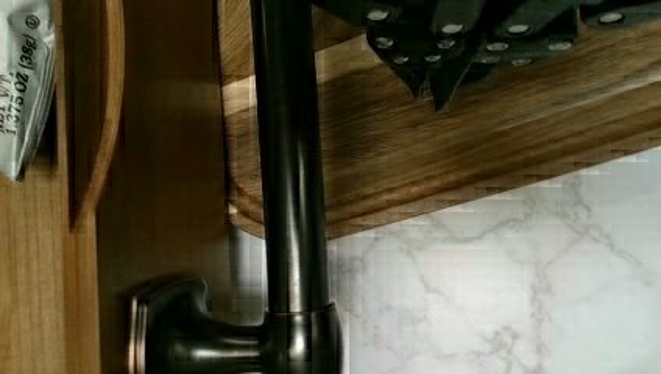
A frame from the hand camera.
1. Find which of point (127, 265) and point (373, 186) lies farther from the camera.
point (373, 186)
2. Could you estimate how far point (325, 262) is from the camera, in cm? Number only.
16.7
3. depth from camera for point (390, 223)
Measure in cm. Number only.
23.0
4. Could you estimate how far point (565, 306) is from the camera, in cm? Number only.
22.0
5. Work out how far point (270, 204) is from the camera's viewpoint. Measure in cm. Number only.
16.5
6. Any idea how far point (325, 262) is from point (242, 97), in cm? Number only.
11.0
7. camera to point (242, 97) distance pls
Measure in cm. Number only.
24.0
